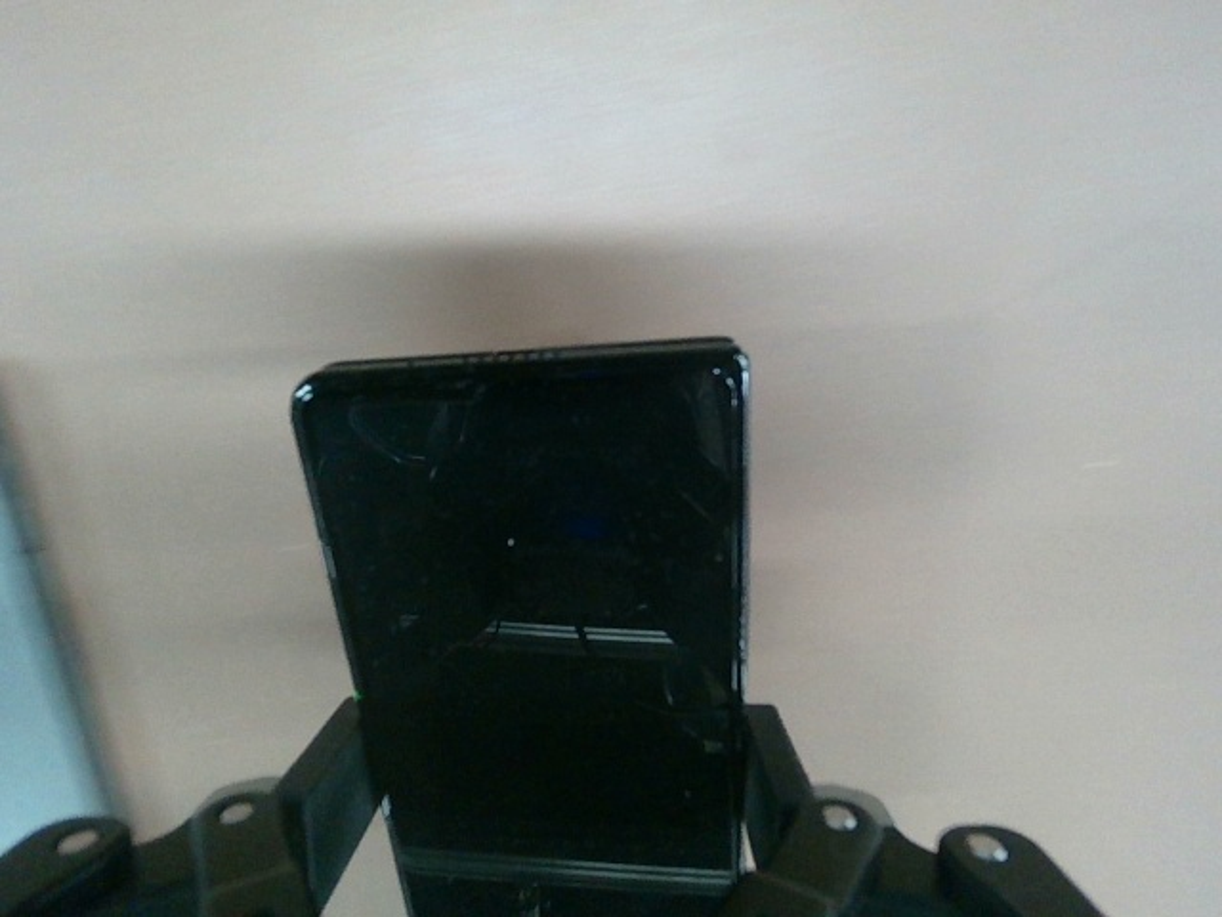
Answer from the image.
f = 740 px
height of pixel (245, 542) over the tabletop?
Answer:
0.000 metres.
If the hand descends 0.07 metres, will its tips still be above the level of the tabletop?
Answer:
No.
